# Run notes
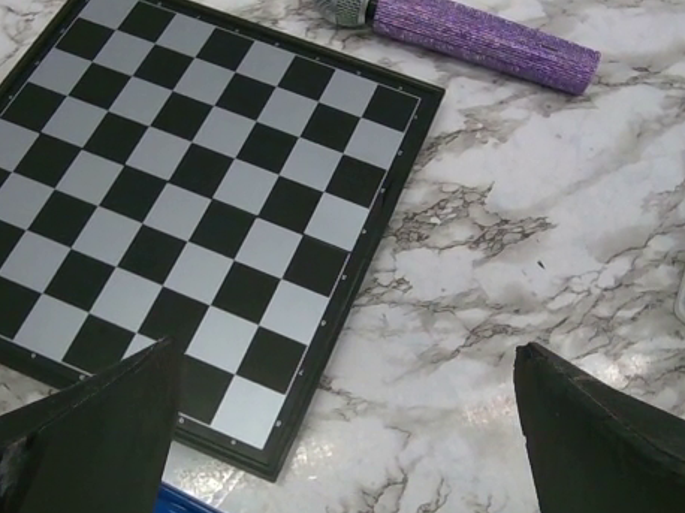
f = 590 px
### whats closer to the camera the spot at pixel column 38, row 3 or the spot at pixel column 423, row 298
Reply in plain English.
Pretty sure it's the spot at pixel column 423, row 298.

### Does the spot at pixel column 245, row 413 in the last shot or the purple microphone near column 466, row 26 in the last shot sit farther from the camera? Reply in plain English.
The purple microphone near column 466, row 26 in the last shot is further away.

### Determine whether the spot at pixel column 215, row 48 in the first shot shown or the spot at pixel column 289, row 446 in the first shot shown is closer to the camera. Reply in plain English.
The spot at pixel column 289, row 446 in the first shot shown is the nearer one.

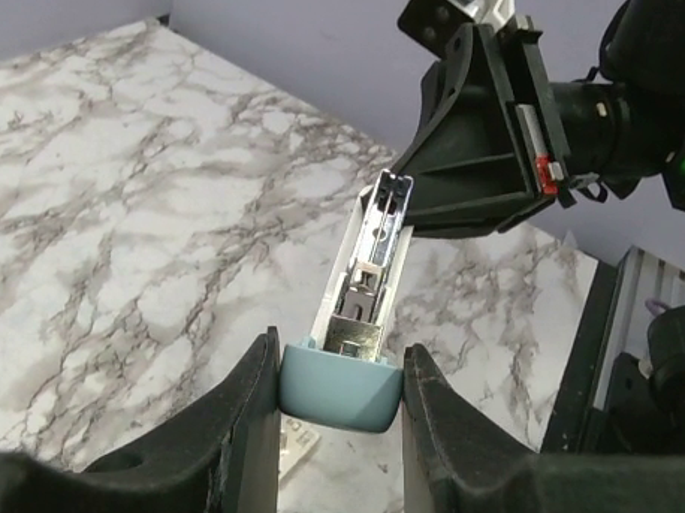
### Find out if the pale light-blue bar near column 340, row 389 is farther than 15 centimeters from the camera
Nope.

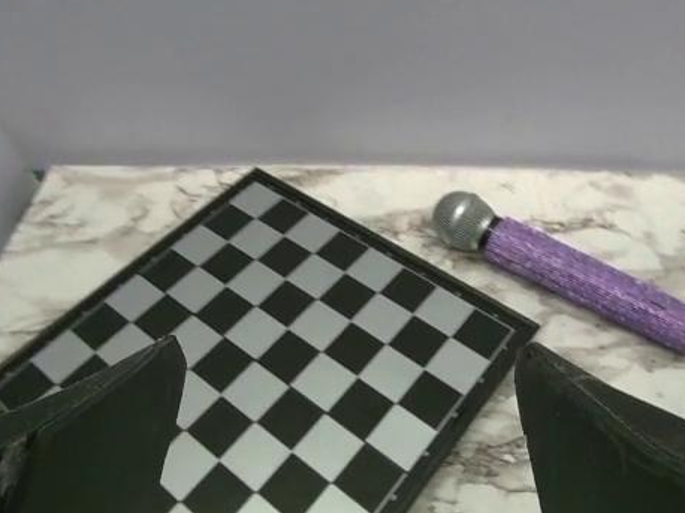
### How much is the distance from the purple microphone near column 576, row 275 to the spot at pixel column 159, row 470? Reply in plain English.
It's about 40.4 centimeters.

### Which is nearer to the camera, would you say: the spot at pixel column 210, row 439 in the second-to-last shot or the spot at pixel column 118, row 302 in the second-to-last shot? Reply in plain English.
Going with the spot at pixel column 210, row 439 in the second-to-last shot.

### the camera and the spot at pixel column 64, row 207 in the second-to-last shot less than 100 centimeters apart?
Yep.

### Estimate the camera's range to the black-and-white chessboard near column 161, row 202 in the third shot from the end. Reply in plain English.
I'd say 42.5 centimeters.

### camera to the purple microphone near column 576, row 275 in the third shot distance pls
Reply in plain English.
The camera is 46.4 centimeters from the purple microphone near column 576, row 275 in the third shot.

